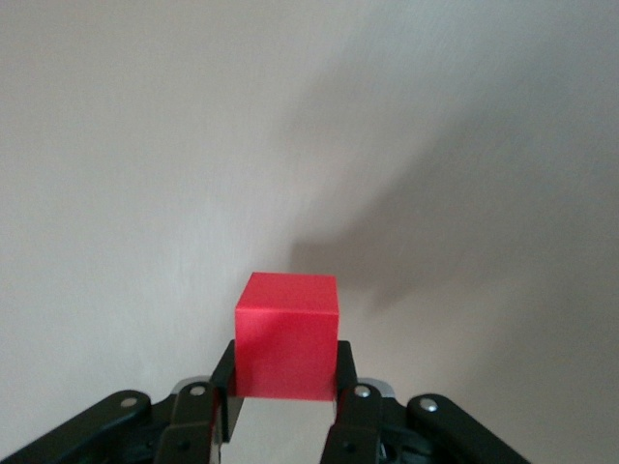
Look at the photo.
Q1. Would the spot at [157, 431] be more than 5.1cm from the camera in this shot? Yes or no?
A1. Yes.

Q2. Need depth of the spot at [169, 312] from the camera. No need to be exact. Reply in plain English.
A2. The camera's distance to the spot at [169, 312] comes out to 22cm.

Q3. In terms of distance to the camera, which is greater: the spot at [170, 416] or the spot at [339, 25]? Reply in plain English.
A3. Of the two, the spot at [170, 416] and the spot at [339, 25], the farther is the spot at [339, 25].

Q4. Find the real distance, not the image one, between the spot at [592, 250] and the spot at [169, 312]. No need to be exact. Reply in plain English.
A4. The 3D distance between the spot at [592, 250] and the spot at [169, 312] comes to 24cm.

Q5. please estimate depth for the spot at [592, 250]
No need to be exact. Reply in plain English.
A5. The camera is separated from the spot at [592, 250] by 20cm.

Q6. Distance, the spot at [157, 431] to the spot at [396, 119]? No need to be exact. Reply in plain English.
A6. The estimated distance from the spot at [396, 119] to the spot at [157, 431] is 17cm.

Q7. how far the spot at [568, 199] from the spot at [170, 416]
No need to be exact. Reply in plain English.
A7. The vector from the spot at [568, 199] to the spot at [170, 416] has a length of 21cm.

